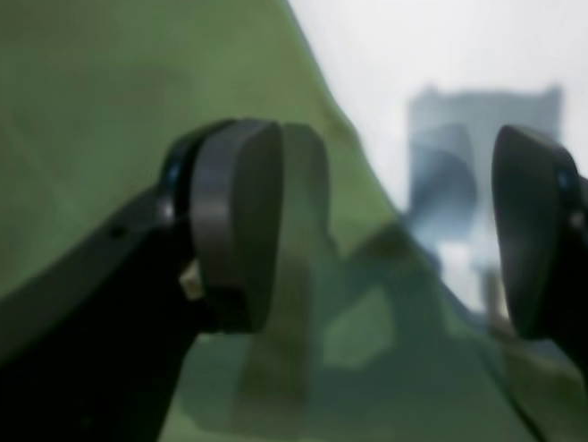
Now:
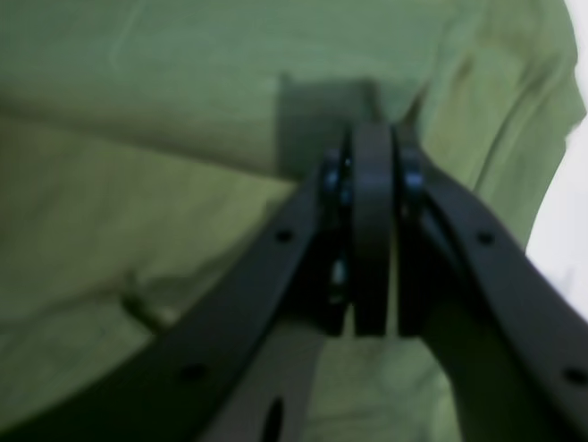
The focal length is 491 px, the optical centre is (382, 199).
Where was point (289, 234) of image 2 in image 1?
on the gripper
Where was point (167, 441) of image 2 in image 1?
on the gripper
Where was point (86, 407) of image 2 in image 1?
on the gripper
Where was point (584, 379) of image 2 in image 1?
on the gripper
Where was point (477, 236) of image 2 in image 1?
on the gripper
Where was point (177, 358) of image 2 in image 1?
on the gripper
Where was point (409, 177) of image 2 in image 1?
on the gripper
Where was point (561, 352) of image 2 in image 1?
on the gripper
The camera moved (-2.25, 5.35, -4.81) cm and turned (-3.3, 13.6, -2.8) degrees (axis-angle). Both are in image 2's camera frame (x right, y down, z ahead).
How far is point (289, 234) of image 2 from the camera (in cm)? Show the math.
Match in image 1: it moves with the camera, so can't triangulate
Depth ≈ 8.6 cm
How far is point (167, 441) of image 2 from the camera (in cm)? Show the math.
Match in image 1: it moves with the camera, so can't triangulate
Depth ≈ 4.8 cm
